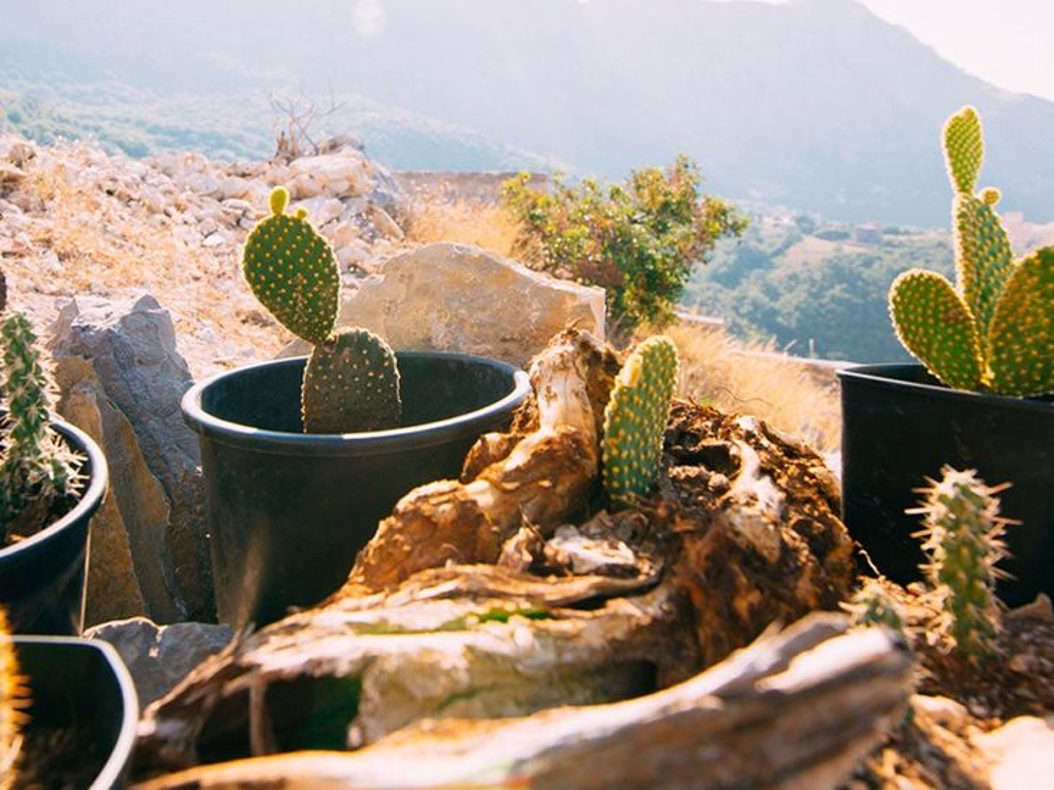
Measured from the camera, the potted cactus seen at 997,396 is 42 cm away.
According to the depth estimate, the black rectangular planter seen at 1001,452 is 42 cm from the camera.
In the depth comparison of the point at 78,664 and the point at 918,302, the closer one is the point at 78,664.
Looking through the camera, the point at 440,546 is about 37 cm away.
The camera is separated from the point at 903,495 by 45 cm.
